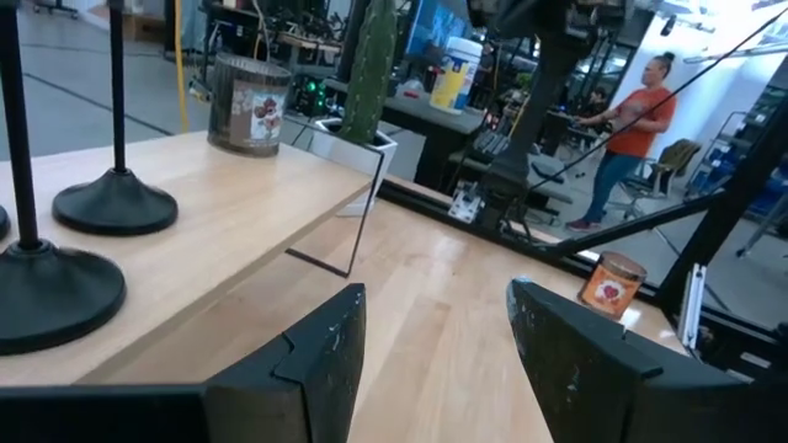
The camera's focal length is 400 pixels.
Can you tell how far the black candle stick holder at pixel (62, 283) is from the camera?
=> About 7.0 inches
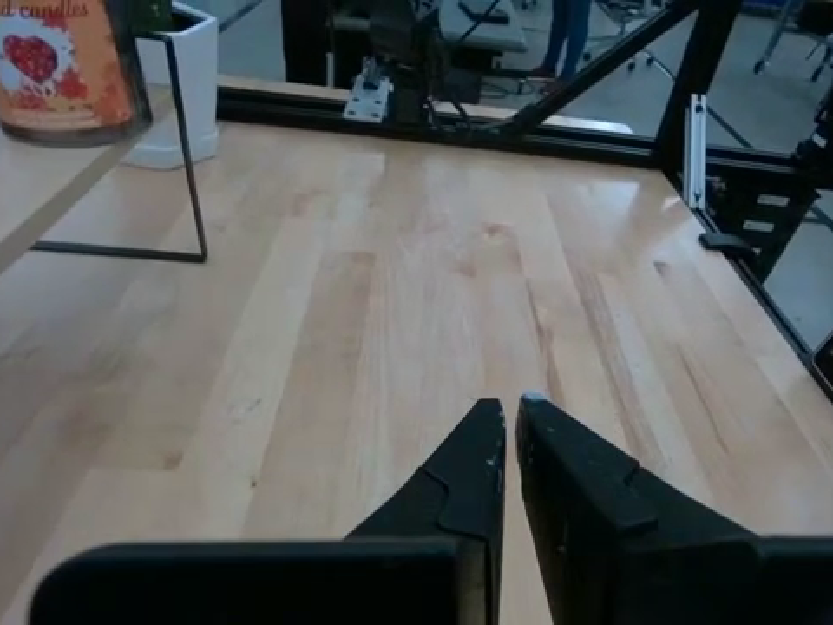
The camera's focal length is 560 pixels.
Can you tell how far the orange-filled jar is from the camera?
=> About 10.5 inches
